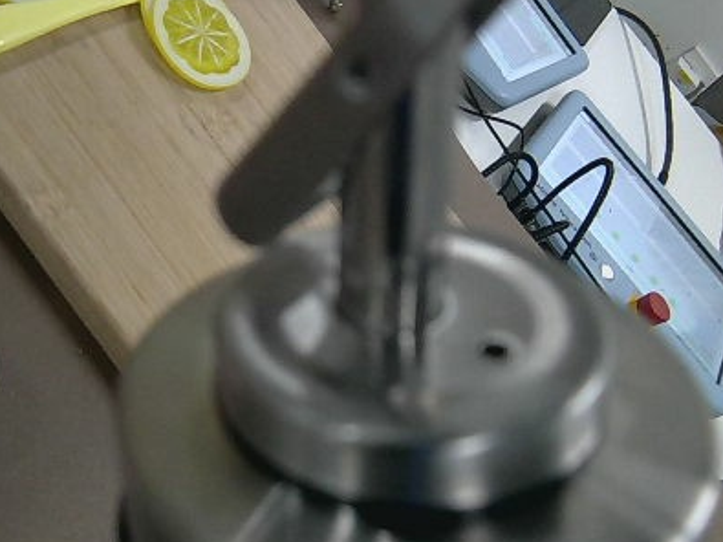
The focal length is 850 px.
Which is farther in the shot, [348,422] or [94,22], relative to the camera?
[94,22]

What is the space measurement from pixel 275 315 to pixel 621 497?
0.05 metres

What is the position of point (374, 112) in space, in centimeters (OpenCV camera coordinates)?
(0.2, -1.9, 10.4)

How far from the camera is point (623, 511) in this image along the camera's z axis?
11.1cm

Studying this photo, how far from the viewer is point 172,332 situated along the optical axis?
0.13 metres

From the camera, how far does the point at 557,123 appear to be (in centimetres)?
83.9

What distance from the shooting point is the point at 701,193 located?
105.1cm

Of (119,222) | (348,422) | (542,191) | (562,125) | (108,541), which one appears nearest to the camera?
(348,422)

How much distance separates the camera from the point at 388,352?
0.12 m

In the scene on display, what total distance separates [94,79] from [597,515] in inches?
12.76

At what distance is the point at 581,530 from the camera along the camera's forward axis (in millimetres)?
109

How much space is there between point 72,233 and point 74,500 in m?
0.10

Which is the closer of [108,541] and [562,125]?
[108,541]

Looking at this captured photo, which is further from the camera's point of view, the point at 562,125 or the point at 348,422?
the point at 562,125

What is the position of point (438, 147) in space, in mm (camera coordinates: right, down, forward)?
(10, -16, 108)

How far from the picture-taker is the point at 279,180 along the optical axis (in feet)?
0.38

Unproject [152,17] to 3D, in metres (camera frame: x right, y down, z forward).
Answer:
(-0.100, -0.122, 0.398)

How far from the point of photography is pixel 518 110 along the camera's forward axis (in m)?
0.85

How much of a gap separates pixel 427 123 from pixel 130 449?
0.200ft

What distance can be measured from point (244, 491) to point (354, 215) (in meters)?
0.04

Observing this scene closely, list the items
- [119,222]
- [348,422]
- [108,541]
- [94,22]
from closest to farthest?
[348,422]
[108,541]
[119,222]
[94,22]

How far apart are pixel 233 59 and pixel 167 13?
0.135 feet

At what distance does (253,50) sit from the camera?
452 millimetres
